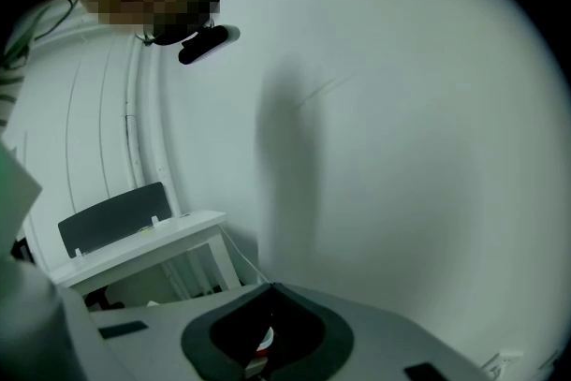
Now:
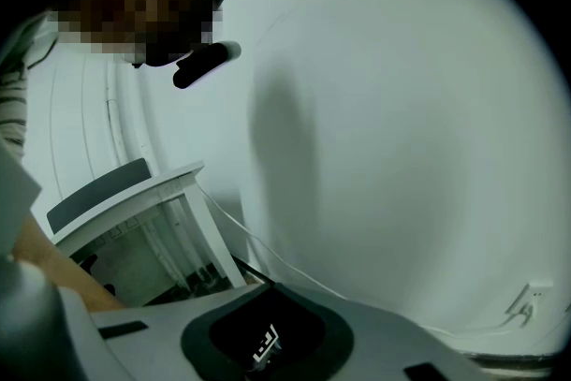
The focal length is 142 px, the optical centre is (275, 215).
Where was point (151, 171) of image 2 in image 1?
[168, 197]
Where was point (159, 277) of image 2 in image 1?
[167, 296]
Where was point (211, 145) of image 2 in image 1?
[232, 186]
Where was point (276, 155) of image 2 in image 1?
[300, 224]
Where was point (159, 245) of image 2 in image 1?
[171, 268]
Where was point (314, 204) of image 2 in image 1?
[330, 272]
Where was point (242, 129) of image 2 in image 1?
[268, 188]
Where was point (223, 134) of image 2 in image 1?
[246, 183]
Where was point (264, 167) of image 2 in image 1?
[286, 228]
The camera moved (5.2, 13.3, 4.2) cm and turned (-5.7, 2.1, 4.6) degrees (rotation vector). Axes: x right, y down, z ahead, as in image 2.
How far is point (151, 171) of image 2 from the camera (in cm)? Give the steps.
Match in image 1: (168, 197)
Lens distortion: too large to triangulate
Depth ≈ 69.7 cm
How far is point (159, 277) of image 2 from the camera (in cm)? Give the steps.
Match in image 1: (167, 296)
Lens distortion: too large to triangulate
Depth ≈ 80.8 cm
